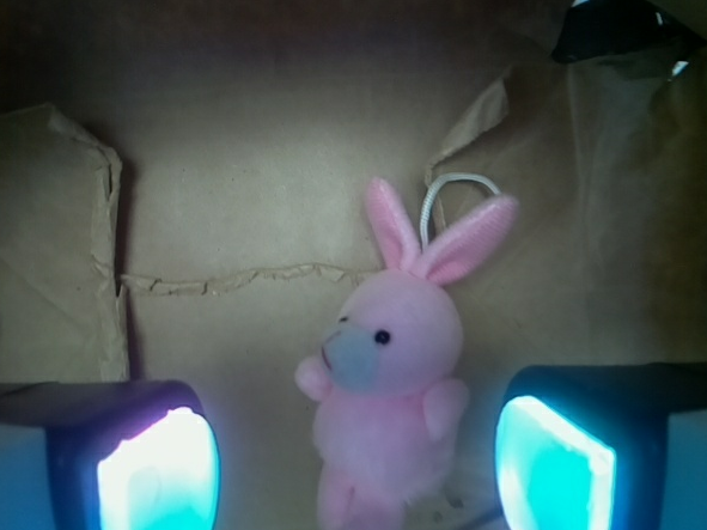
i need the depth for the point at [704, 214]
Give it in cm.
10.5 cm
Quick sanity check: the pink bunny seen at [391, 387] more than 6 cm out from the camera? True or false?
true
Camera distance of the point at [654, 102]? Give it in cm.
10.9 cm
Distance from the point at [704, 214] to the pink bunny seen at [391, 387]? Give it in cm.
10.0 cm
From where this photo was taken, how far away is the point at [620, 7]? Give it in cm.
10.4 cm
